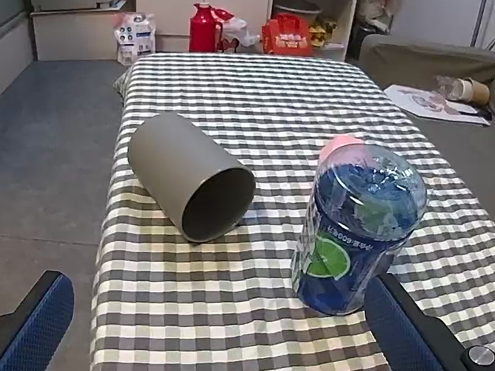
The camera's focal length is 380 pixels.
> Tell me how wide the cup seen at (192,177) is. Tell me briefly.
About 2.6 inches.
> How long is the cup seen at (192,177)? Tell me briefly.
4.6 inches end to end.
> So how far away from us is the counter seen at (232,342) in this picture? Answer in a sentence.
It's about 9.4 inches away.
